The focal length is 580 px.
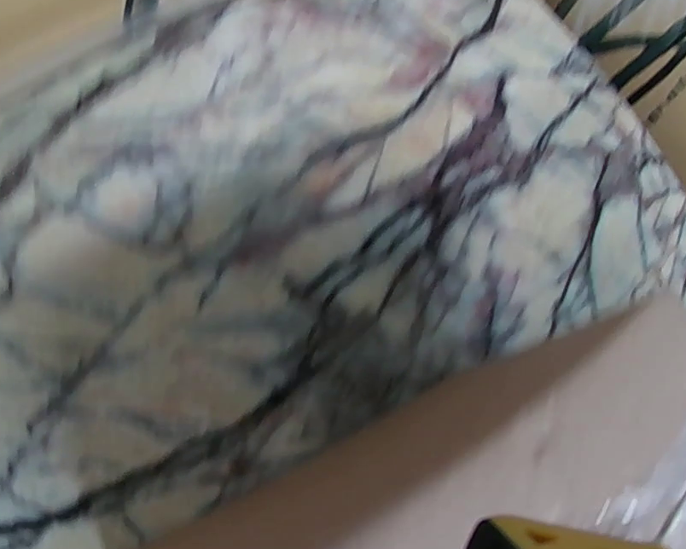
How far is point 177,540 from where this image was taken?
0.770 ft

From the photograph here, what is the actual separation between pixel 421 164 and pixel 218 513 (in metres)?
0.253

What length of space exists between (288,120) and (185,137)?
0.222 feet

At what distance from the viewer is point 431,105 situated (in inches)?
15.77

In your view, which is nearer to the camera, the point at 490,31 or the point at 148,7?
the point at 148,7

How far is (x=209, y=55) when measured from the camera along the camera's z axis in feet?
1.139

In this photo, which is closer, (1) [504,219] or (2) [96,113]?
(2) [96,113]

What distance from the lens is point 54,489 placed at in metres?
0.238

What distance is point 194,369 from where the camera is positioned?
0.929 feet

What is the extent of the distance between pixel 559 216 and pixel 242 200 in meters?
0.246

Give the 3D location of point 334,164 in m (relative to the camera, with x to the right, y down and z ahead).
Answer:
(-0.004, -0.068, 0.353)

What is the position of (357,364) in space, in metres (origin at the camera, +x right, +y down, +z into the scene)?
(0.009, 0.050, 0.318)

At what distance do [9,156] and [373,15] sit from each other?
287 millimetres

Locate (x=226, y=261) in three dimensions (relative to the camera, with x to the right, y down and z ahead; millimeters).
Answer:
(-63, -7, 308)

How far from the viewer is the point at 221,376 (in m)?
0.288

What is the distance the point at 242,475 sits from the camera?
0.905 feet

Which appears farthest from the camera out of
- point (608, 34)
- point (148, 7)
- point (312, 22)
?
point (608, 34)

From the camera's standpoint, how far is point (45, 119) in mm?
294

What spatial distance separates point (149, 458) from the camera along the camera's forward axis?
0.261 m

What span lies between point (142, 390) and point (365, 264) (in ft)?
0.482

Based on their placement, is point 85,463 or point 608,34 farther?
point 608,34

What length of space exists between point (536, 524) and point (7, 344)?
0.853ft

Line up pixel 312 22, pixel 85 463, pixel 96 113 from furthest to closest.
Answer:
pixel 312 22, pixel 96 113, pixel 85 463
